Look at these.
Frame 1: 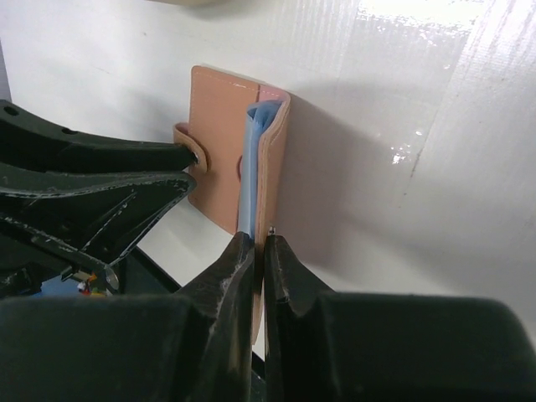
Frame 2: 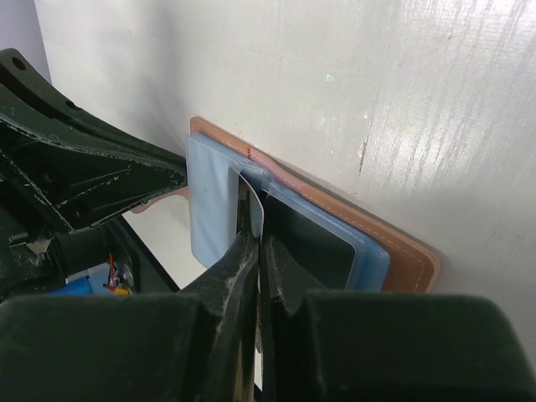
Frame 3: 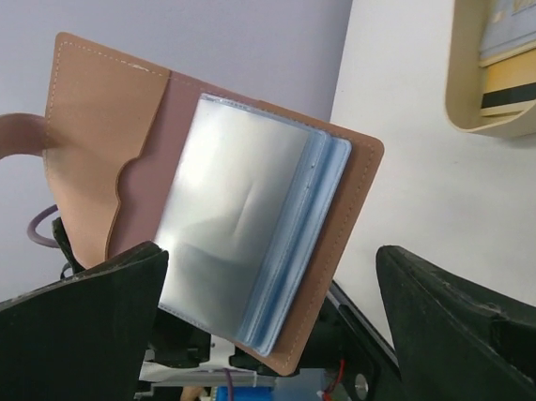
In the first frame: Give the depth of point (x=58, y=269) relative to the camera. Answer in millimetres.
203 mm.
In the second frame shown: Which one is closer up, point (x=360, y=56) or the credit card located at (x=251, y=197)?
Point (x=360, y=56).
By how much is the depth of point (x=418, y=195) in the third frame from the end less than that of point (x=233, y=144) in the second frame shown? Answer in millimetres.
24 mm.
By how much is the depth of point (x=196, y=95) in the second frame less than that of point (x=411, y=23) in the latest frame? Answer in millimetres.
255 mm.
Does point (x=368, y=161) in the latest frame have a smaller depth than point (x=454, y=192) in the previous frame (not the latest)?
No.
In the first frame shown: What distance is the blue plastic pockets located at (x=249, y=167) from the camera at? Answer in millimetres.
121 mm.
